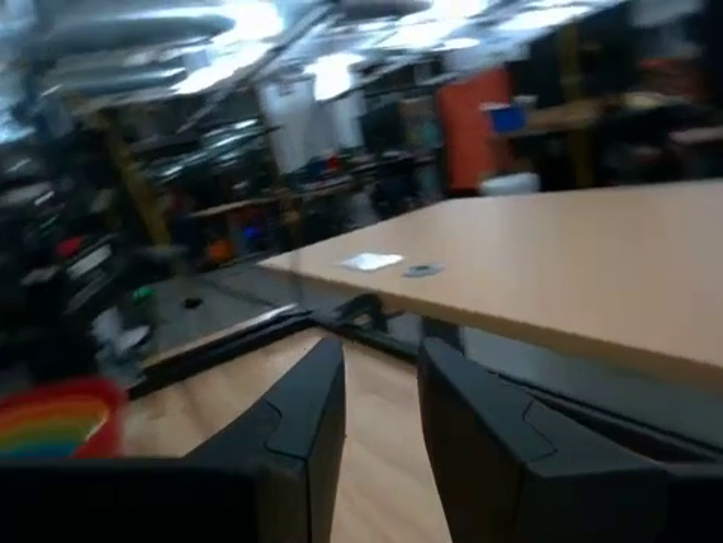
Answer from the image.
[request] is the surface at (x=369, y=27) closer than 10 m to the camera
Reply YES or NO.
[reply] YES.
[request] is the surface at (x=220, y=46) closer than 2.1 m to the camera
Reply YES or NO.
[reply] NO.
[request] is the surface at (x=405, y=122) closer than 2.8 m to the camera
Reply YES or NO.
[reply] NO.
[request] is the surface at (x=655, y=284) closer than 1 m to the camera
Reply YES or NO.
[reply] YES.
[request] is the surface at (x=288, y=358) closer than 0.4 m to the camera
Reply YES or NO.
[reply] NO.
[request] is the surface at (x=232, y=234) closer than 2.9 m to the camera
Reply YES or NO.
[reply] NO.
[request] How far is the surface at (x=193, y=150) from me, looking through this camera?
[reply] Approx. 5.27 m.
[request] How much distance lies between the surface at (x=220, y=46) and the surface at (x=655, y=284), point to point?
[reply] Approx. 5.19 m.
